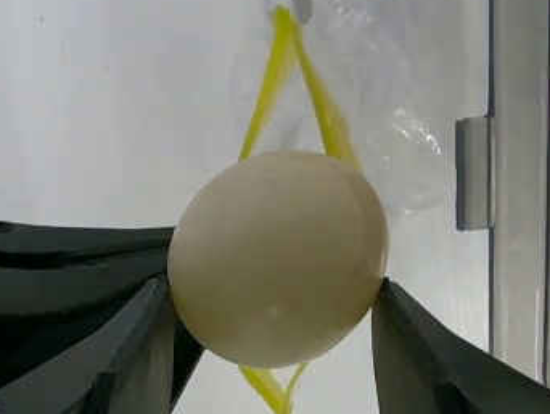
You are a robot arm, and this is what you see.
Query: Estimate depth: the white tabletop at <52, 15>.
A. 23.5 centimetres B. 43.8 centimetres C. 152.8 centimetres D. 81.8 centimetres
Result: B.
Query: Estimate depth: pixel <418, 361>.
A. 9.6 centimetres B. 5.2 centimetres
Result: A.
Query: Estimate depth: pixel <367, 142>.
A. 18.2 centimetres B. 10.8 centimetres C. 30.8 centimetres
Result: C.
